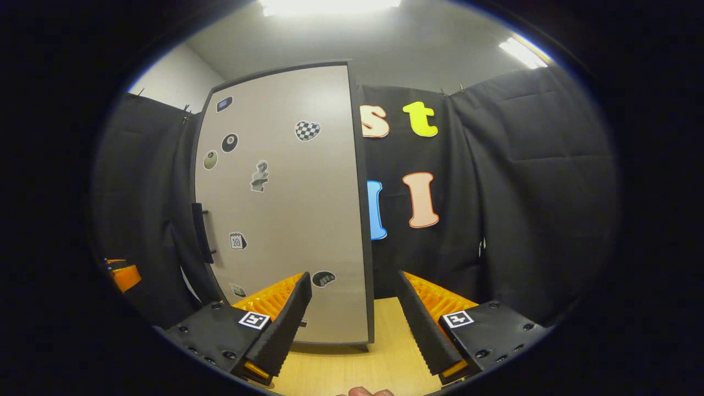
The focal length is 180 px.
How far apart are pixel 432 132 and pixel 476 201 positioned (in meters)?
0.50

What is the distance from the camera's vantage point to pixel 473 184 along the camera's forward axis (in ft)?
2.43

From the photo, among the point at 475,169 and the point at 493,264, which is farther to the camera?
the point at 475,169

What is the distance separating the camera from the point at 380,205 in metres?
0.85

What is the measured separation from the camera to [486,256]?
633mm

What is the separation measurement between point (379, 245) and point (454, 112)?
100.4cm

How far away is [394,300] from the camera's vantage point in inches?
26.70

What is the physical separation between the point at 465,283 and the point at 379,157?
917mm

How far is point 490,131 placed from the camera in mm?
619

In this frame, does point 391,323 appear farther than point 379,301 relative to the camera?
No

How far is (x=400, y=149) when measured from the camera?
853 millimetres

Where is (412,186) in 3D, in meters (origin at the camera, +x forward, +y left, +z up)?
(0.855, -0.305, 0.091)

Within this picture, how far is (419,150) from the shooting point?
2.811 feet

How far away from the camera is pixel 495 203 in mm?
622

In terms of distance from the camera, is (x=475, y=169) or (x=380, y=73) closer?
(x=475, y=169)

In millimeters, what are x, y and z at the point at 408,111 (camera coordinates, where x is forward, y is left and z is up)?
(857, -321, 595)

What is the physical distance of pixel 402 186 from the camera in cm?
85.3

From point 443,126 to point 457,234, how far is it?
713 millimetres

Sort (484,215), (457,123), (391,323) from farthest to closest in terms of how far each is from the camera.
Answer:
1. (457,123)
2. (484,215)
3. (391,323)

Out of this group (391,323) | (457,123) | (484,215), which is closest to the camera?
(391,323)

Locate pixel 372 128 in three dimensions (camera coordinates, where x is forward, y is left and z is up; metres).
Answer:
(0.839, -0.100, 0.438)

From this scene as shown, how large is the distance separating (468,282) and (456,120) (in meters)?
1.07

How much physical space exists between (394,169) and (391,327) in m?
0.81
